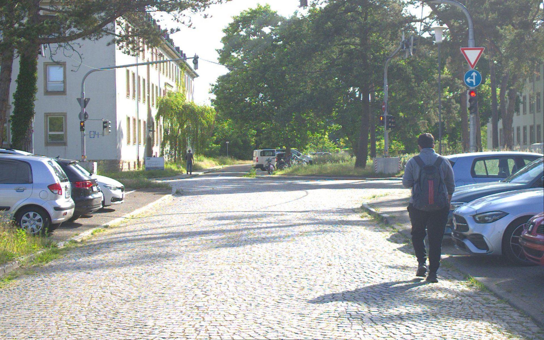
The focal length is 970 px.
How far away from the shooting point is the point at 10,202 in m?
17.4

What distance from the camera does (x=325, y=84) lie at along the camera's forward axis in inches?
2384

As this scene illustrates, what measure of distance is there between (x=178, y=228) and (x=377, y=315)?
10660mm

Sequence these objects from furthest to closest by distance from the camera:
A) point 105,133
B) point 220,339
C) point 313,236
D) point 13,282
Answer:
1. point 105,133
2. point 313,236
3. point 13,282
4. point 220,339

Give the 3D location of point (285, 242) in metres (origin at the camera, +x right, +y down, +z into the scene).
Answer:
(0.25, 1.26, 16.29)

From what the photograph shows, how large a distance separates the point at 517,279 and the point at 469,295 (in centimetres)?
142

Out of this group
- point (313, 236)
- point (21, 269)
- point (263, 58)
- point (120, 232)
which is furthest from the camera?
point (263, 58)

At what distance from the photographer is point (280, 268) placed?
40.9 feet

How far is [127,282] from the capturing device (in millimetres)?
11401

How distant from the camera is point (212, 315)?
29.1 feet

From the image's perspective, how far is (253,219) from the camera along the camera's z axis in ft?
70.8

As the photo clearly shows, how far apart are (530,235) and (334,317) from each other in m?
3.95

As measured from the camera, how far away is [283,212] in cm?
2428

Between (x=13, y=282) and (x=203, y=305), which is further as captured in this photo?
(x=13, y=282)

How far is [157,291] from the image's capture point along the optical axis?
34.1ft

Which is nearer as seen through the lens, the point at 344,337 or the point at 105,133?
the point at 344,337

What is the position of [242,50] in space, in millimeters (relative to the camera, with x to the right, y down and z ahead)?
(-2134, -8998, 76015)

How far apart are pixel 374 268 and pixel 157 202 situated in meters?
18.1

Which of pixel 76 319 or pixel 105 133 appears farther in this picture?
pixel 105 133

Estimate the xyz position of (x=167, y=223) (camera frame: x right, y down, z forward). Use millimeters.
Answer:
(-2250, 1227, 21186)

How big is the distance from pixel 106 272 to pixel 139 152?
60710 millimetres

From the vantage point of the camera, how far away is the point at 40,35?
33.3 m

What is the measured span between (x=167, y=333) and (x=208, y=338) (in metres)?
0.49
